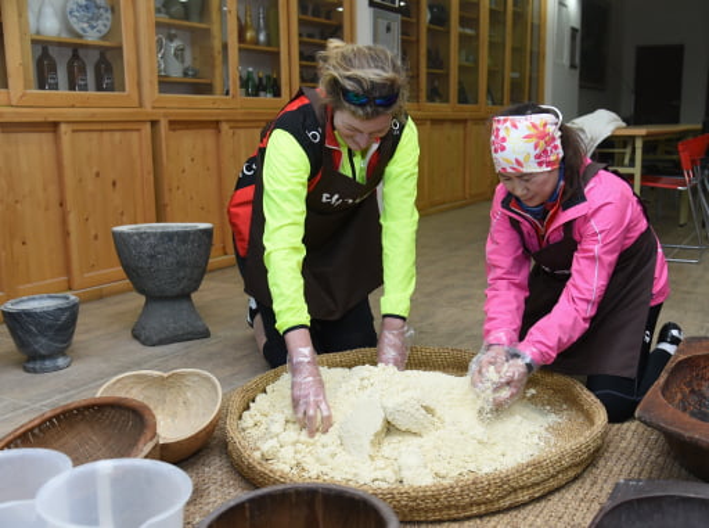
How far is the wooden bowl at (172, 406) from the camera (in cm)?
177.5
